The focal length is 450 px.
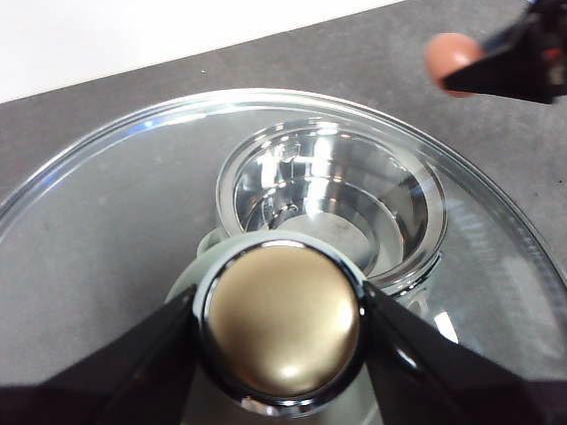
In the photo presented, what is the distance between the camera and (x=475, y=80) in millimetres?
352

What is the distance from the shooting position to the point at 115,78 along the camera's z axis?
2.648 ft

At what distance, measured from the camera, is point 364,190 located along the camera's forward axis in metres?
0.509

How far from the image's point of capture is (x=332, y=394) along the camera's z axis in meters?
0.102

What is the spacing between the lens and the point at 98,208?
0.614m

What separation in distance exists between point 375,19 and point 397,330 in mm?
992

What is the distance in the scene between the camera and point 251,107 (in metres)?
0.227

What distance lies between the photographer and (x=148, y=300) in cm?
53.3

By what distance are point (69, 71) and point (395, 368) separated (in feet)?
2.688

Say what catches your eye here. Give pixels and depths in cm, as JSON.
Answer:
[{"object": "lid", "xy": [74, 224], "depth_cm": 59.7}]

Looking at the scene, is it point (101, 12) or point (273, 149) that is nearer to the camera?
point (273, 149)

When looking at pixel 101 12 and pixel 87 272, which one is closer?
pixel 87 272

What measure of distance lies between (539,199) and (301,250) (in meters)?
0.642

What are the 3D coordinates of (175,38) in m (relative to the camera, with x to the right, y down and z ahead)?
(-0.196, -0.316, 0.818)

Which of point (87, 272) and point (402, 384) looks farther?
point (87, 272)

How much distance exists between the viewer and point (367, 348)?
0.115 metres

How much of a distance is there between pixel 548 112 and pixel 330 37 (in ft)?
1.389

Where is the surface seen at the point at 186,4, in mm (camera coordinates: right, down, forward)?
(-168, -360, 781)
